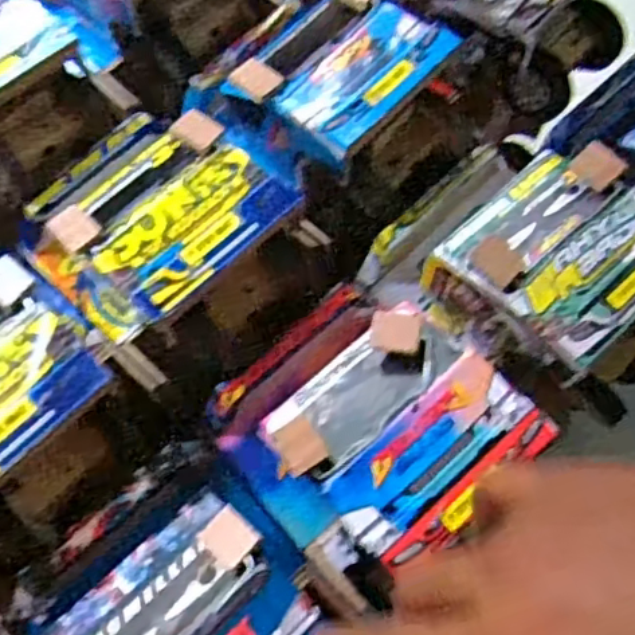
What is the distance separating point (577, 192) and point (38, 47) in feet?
1.019

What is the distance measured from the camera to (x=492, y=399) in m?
0.367

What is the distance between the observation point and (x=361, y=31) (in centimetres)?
44.5

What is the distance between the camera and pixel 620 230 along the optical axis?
1.298ft

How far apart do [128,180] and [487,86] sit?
0.782 feet

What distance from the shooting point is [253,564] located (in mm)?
339

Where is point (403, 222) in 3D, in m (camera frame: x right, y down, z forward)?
(0.051, -0.057, 0.459)

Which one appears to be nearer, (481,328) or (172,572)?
(172,572)

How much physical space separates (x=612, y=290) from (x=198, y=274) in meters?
0.207

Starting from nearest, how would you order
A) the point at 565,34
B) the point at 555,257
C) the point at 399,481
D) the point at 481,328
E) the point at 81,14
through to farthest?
the point at 399,481 < the point at 555,257 < the point at 481,328 < the point at 565,34 < the point at 81,14

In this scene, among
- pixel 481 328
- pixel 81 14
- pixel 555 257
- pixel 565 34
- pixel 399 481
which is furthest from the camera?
pixel 81 14

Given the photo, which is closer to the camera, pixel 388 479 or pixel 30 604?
pixel 388 479

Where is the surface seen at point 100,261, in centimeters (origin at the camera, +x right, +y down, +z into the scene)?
(-11.0, -2.9, 39.5)

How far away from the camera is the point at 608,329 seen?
372mm

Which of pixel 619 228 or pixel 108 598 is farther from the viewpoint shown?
pixel 619 228

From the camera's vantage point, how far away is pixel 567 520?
0.214 m

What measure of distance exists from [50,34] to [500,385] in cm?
31.7

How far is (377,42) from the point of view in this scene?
440 mm

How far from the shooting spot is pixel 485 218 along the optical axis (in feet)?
1.356

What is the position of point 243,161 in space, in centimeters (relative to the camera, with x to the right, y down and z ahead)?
(-4.0, -8.4, 41.6)

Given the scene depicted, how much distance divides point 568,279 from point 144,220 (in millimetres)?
220

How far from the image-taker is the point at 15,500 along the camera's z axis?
40.4 cm
